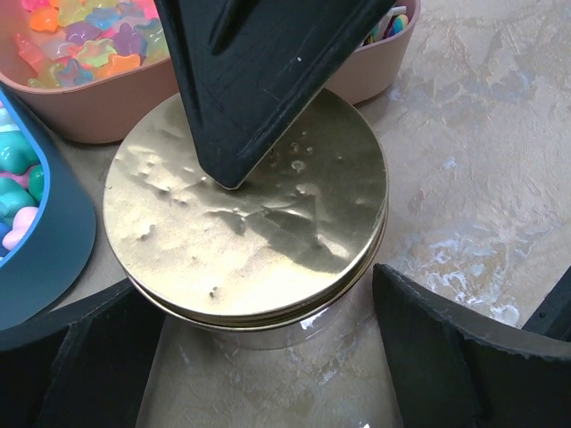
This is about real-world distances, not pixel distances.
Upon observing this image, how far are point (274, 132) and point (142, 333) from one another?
0.083 m

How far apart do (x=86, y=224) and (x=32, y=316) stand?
41 mm

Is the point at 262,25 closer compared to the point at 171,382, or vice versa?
the point at 262,25

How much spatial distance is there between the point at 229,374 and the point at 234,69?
0.113m

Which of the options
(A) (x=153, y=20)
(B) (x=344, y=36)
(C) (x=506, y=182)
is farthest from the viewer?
(A) (x=153, y=20)

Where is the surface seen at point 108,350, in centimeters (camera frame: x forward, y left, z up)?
(9.4, 5.0, -3.7)

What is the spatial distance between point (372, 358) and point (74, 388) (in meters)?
0.103

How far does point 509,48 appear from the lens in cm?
21.9

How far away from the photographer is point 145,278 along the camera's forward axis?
86mm

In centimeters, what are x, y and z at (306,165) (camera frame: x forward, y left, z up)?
(9.9, -0.4, 1.5)

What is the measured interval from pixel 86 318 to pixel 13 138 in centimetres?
11.2

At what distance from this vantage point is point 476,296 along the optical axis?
149 mm

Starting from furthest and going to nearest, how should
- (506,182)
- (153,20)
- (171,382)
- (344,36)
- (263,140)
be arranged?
(153,20), (506,182), (171,382), (263,140), (344,36)

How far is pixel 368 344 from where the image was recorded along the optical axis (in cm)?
14.1

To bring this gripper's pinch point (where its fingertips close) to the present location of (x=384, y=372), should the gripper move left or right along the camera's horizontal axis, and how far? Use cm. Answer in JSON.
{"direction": "right", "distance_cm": 4.5}

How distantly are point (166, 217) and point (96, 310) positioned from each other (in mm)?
31

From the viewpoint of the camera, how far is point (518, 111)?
19.5 cm

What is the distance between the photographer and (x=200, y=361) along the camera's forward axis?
5.45 inches

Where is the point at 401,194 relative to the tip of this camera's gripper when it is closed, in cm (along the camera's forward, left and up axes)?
(2.4, -6.2, 3.5)

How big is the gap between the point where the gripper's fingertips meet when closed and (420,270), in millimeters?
66

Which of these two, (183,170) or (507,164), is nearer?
(183,170)

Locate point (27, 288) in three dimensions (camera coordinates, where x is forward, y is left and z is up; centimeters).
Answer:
(12.4, 9.5, -2.6)

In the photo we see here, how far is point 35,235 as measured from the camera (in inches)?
4.64

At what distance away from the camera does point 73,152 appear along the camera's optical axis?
7.27 inches

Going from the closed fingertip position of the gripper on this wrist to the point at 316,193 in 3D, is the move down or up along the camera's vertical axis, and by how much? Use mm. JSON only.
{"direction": "up", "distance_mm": 31}

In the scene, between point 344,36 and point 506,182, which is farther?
point 506,182

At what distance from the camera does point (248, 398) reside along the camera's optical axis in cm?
13.3
